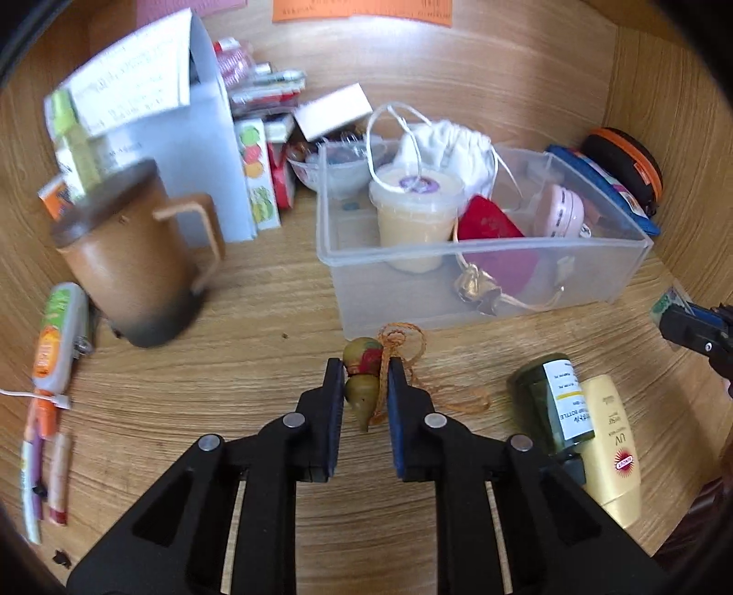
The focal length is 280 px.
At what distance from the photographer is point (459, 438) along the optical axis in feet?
0.227

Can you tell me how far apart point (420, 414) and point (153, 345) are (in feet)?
0.634

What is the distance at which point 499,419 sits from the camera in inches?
5.45

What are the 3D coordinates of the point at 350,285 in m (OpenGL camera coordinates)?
(-0.008, 0.005, -0.134)

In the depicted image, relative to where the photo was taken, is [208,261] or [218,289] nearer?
[218,289]

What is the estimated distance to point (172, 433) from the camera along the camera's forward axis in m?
0.127

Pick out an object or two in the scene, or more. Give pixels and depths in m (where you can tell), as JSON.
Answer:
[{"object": "bench", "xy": [257, 348], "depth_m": 0.172}, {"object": "clear plastic bin", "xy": [481, 270]}, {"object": "small gourd-shaped wooden charm", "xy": [362, 385], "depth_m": 0.113}]

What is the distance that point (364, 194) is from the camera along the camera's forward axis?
0.886 ft

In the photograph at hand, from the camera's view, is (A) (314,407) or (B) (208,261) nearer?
(A) (314,407)

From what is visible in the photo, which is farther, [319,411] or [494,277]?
[494,277]

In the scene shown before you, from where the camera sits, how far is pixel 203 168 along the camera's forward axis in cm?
19.6

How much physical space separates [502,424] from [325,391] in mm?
108

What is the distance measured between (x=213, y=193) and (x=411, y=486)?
26.6 centimetres

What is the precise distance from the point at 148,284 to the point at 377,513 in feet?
0.597

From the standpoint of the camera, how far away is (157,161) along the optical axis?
178mm

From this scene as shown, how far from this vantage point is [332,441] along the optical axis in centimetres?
7.6

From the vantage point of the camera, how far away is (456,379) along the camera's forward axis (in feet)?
0.517

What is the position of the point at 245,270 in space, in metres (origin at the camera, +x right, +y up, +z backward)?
(-0.102, 0.021, -0.221)
